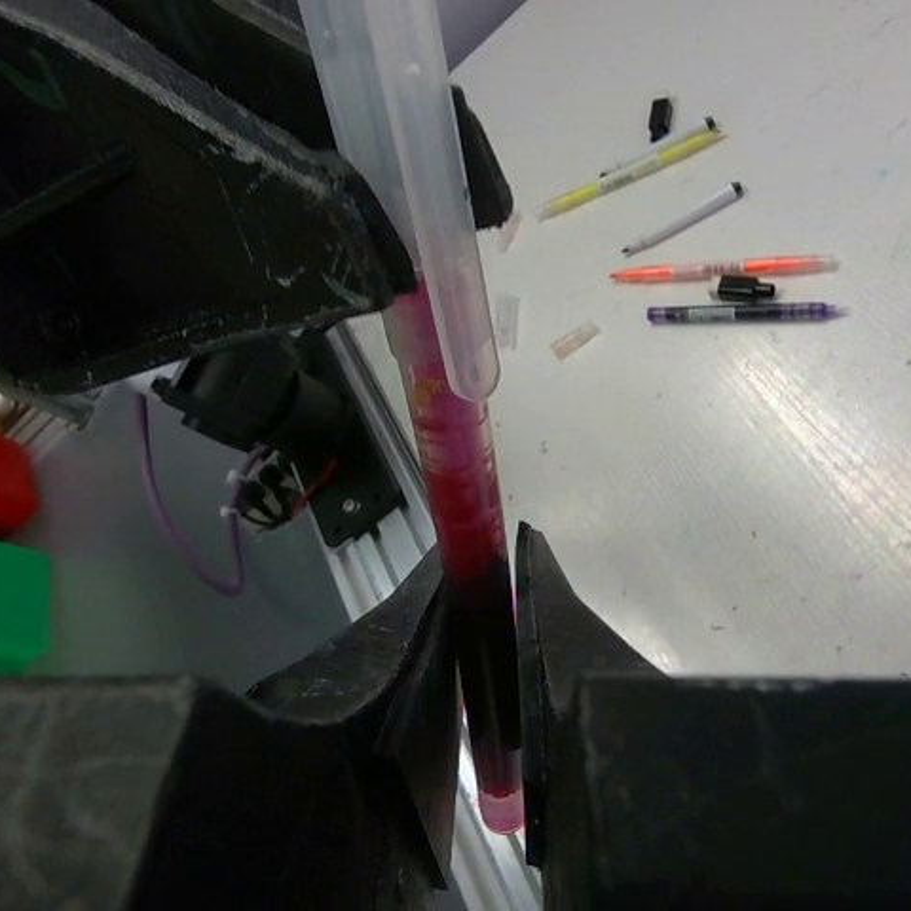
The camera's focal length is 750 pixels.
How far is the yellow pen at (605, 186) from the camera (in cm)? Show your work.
True size ≈ 14.3 cm
Endpoints: (540, 220), (719, 127)
Size in pixels = √((719 − 540)² + (220 − 127)²) = 202 px
Depth = focal length × true size / size in pixels = 750 × 14.3 / 202 = 53.1 cm
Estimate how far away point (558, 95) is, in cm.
61.4
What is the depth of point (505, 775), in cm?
12.7
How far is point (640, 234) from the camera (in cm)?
52.5
